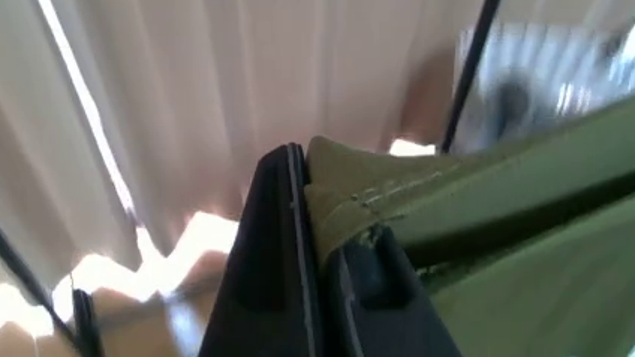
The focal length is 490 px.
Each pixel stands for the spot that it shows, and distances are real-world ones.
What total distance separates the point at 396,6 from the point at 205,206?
1.945ft

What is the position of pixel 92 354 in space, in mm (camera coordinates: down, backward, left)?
(366, -976, 468)

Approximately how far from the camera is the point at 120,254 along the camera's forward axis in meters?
1.093

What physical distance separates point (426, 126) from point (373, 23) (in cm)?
38.9

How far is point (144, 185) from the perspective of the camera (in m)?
0.975

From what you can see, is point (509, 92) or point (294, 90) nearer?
point (509, 92)

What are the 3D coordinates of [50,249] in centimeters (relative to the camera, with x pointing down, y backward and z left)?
(15.4, -100.8, 57.6)

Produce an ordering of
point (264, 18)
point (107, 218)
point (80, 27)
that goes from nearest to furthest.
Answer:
point (80, 27), point (264, 18), point (107, 218)

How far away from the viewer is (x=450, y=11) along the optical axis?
1.025m

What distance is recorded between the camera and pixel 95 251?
42.76 inches

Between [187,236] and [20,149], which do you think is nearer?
[20,149]

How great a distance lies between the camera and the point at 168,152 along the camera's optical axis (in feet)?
3.145

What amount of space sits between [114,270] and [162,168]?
32.0 centimetres

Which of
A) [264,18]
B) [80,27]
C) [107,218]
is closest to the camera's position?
[80,27]

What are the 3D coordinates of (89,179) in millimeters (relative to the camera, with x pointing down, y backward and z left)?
(1, -911, 440)

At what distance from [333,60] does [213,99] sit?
0.248 m

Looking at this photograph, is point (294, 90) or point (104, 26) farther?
point (294, 90)

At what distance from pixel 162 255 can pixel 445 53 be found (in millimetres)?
788

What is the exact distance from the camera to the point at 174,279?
1116 mm

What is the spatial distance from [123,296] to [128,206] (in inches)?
9.19

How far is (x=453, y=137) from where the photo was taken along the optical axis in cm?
92.3

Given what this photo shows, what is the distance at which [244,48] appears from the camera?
85.7 cm

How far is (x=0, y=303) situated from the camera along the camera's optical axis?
3.442 feet
